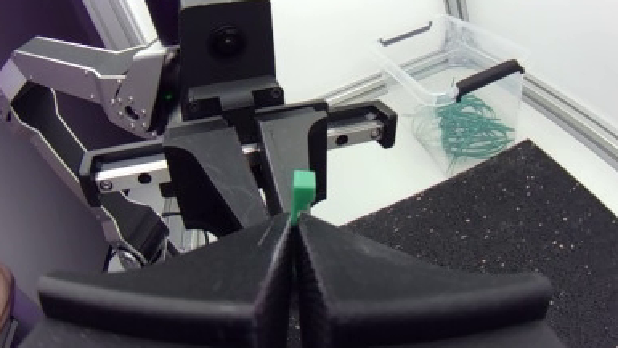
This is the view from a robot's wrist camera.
Is the surface at (321, 125) farther from the camera than the surface at (466, 263)? Write 1 for yes and 0 for no. Answer: 0
Depth estimate for the surface at (463, 198), please. Answer in a sentence. Answer: From the viewpoint of this photo, the surface at (463, 198) is 506 millimeters away.
What's the distance between the surface at (321, 125) and the surface at (466, 263)? Answer in a sentence. Answer: The surface at (321, 125) and the surface at (466, 263) are 358 millimeters apart.
In this picture, how far from the camera is the surface at (284, 194)? Answer in a sentence. Answer: The distance from the camera to the surface at (284, 194) comes out to 133 millimeters.
From the camera, how far is the surface at (501, 340)? Answer in a sentence. Answer: The surface at (501, 340) lies at roughly 38 millimeters from the camera.
Estimate, in the real 3D scene, the distance from the surface at (463, 198) to the surface at (50, 188). Answer in a sentence. Answer: The distance separating the surface at (463, 198) and the surface at (50, 188) is roughly 1600 millimeters.
